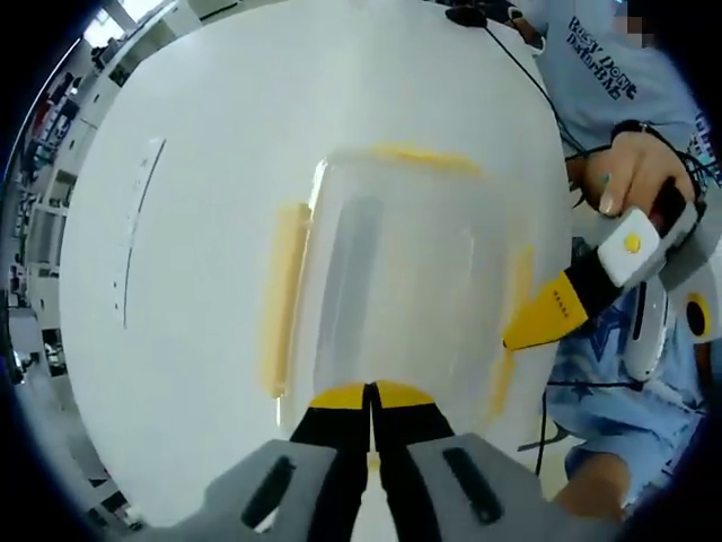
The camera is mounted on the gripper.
distance from point x=290, y=190 to point x=372, y=132, in mm? Leave out the unit.
104

What distance separates point x=334, y=101 from the camera, in mm? Leave out the unit.
223

Could you estimate how far point x=323, y=180 is from the camera, in mm? Leave out the unit.
216

Give me the range from the camera to point x=461, y=271. Report lengths in mm. Leave out the unit.
208

